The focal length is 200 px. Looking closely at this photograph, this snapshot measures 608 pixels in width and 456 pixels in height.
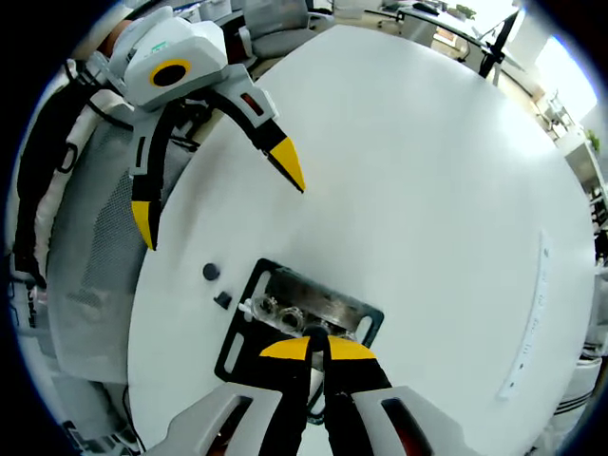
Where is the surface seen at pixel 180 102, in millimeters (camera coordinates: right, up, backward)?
(-107, 113, -108)

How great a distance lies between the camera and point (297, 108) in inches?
9.54

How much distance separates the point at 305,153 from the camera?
0.742 feet

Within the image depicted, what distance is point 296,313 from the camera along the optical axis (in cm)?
14.4

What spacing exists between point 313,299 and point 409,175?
0.18 m

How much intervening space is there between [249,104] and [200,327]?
23.3 cm

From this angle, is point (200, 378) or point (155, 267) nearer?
point (200, 378)

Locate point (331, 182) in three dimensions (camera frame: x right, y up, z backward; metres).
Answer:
(0.021, 0.064, -0.216)

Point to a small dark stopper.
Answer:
[313,332]

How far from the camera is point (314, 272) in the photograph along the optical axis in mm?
200

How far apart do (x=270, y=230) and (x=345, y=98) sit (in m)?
0.22

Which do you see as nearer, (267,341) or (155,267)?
(267,341)

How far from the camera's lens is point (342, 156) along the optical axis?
222mm

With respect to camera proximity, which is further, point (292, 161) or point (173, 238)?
point (173, 238)

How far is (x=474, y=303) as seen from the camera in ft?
0.58

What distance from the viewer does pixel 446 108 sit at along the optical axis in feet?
0.76

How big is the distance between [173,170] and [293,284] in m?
0.25

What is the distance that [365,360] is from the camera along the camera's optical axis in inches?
3.02
